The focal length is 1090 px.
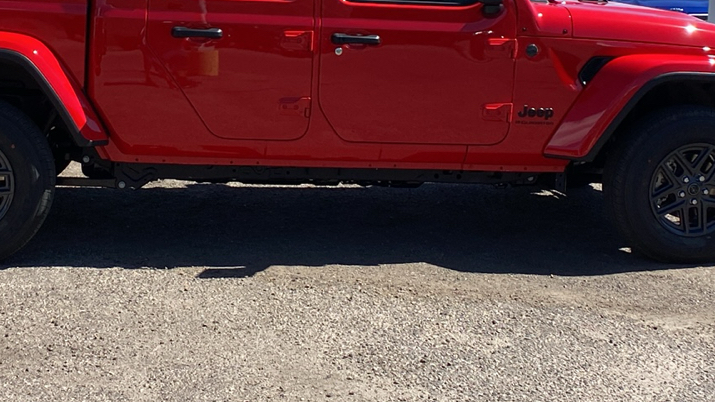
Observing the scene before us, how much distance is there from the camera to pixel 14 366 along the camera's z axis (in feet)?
13.7

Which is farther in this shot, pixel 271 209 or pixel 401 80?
pixel 271 209

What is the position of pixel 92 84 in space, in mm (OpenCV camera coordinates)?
(-1294, -568, 5253)

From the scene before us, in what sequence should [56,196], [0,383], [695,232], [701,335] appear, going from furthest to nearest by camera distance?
[56,196] → [695,232] → [701,335] → [0,383]

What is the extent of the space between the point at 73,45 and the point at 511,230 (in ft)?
9.01

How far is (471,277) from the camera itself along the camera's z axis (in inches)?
217

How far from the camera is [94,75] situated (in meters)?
5.24

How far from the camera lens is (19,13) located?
5105 mm

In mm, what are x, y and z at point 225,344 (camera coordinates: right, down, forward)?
(-539, 580, 4480)

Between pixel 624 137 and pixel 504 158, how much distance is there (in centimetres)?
67

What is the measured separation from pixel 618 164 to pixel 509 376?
6.06 feet

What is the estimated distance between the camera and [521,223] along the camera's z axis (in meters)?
6.61

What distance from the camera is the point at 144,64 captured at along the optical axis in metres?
5.23

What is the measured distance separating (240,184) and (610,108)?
2.67 meters

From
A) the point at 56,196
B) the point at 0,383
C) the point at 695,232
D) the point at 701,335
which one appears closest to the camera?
the point at 0,383

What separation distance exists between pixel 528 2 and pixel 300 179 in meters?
1.47

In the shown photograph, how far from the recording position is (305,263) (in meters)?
5.63

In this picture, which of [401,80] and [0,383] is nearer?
[0,383]

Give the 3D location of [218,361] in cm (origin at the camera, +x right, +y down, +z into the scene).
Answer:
(-55, 62, 431)

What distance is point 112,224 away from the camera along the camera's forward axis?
624cm

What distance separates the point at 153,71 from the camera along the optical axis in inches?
207

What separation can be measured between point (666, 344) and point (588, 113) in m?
1.36

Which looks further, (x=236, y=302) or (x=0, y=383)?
(x=236, y=302)
